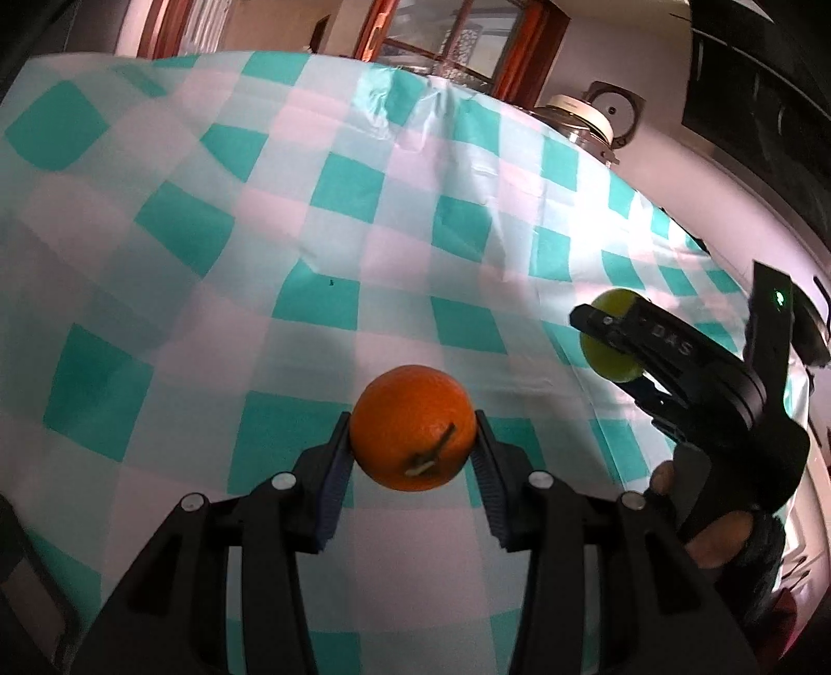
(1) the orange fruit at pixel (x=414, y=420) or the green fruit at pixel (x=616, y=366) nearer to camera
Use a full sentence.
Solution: Comparing the orange fruit at pixel (x=414, y=420) with the green fruit at pixel (x=616, y=366), the nearer to the camera is the orange fruit.
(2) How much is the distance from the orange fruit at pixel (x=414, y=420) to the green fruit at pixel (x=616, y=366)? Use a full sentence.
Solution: Between the orange fruit at pixel (x=414, y=420) and the green fruit at pixel (x=616, y=366), the distance is 15.5 cm.
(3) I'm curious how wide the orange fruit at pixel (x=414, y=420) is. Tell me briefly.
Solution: The orange fruit at pixel (x=414, y=420) measures 4.1 cm across.
